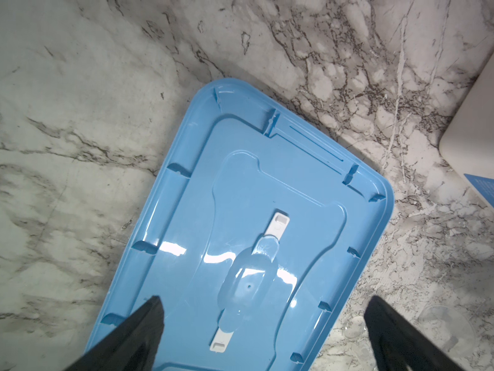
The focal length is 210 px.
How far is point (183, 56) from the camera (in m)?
0.172
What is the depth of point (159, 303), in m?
0.094
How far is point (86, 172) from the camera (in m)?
0.172
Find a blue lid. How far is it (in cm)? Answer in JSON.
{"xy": [253, 170], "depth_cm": 20.3}
